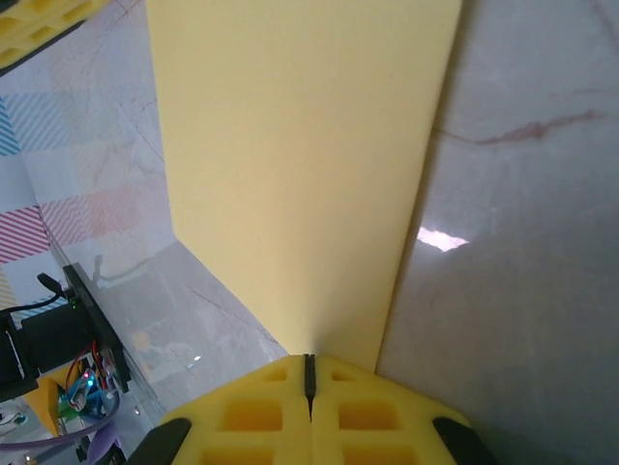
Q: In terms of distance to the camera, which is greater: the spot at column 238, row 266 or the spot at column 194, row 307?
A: the spot at column 194, row 307
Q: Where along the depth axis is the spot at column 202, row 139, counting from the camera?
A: 107mm
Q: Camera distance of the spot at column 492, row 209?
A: 51mm
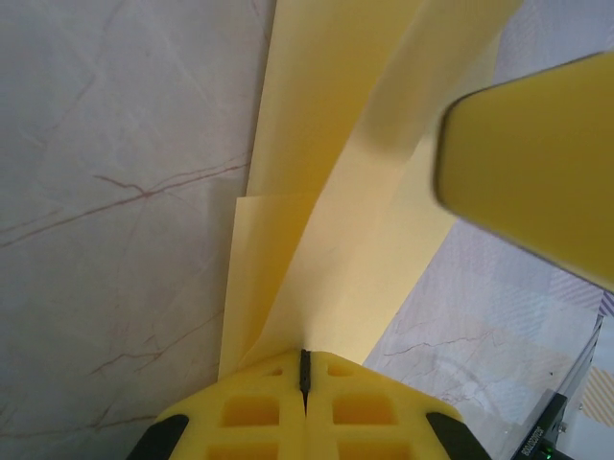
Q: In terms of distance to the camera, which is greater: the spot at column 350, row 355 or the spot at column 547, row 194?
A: the spot at column 350, row 355
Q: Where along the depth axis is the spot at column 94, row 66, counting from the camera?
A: 51mm
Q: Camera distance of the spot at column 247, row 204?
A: 73mm
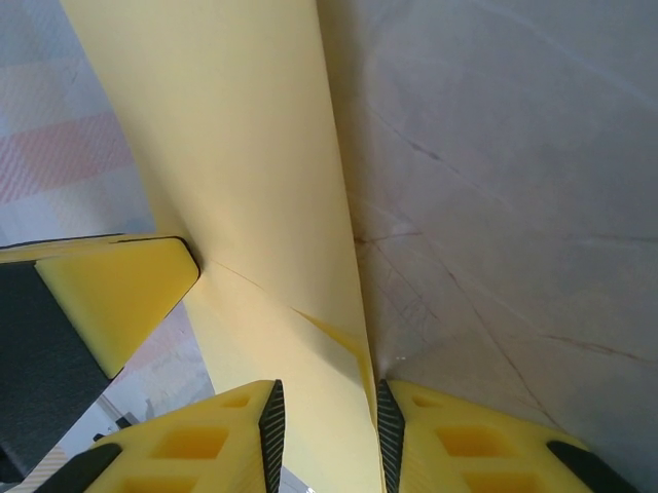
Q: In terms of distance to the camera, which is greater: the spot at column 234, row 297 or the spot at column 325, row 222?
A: the spot at column 234, row 297
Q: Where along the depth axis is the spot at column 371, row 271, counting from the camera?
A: 79mm
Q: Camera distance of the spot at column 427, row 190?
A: 63mm
